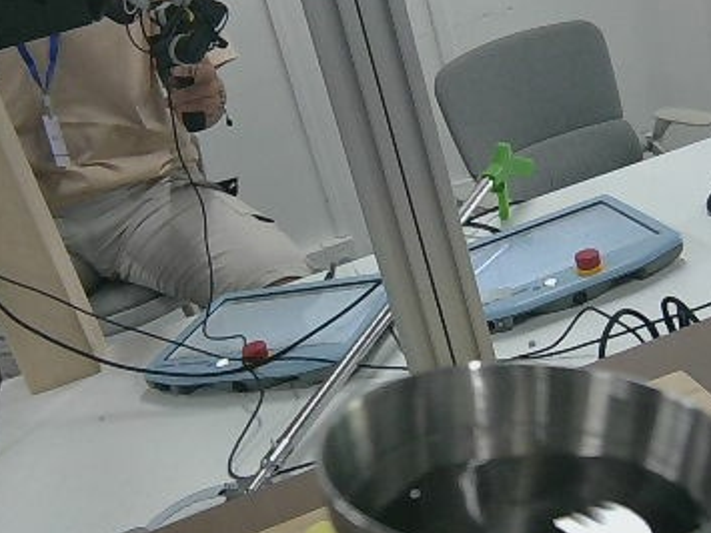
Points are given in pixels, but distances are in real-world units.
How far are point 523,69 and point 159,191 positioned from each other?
2.858 ft

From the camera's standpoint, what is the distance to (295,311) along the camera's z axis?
3.893 feet

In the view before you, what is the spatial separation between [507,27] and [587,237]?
162.6 centimetres

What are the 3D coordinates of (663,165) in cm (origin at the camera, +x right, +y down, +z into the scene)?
(47.1, -15.5, 138.8)

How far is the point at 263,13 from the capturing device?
2482 mm

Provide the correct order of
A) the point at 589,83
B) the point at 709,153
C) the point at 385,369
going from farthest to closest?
the point at 589,83
the point at 709,153
the point at 385,369

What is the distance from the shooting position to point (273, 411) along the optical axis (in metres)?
1.028

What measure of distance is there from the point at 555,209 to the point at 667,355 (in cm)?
62.7

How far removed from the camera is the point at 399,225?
624 mm

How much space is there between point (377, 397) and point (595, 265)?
766 millimetres

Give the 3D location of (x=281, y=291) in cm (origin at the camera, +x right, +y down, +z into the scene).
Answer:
(-9.8, 3.4, 126.5)

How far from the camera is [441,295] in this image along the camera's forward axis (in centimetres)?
64.5

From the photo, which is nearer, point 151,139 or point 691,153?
point 691,153

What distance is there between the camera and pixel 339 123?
60.0cm

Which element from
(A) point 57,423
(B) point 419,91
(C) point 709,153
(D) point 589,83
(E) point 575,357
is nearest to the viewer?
(B) point 419,91

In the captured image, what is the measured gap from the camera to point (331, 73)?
0.589 meters

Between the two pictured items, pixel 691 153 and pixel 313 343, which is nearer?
pixel 313 343

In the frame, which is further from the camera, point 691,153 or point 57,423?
point 691,153

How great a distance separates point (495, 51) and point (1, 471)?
1360mm

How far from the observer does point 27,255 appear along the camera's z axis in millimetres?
1220

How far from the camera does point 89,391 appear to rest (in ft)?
4.024

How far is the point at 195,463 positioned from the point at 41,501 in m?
0.168

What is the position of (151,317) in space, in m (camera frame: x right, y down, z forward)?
(-0.338, 0.085, 1.588)
